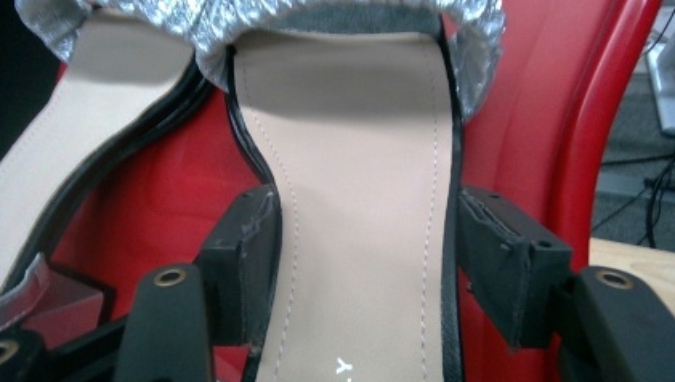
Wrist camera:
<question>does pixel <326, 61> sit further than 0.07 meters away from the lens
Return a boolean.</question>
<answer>True</answer>
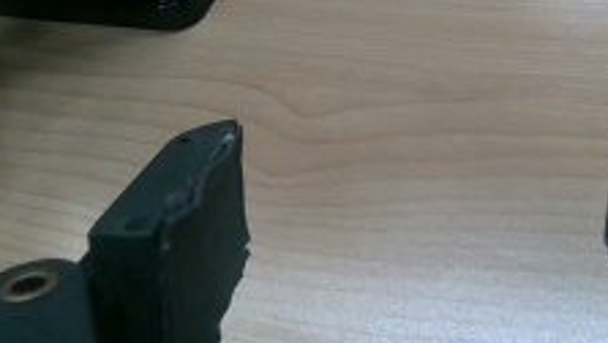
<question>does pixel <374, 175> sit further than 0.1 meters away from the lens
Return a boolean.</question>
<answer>True</answer>
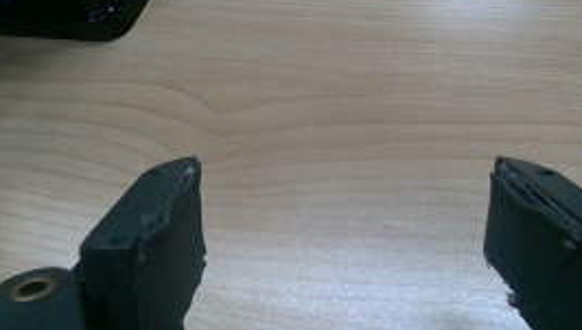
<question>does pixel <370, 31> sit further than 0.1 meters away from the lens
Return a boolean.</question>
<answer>True</answer>
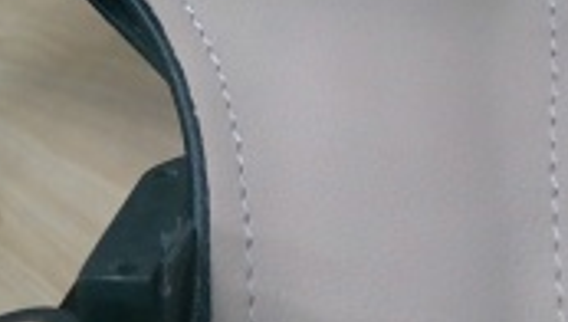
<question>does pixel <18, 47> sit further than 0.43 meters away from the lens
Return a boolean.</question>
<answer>True</answer>
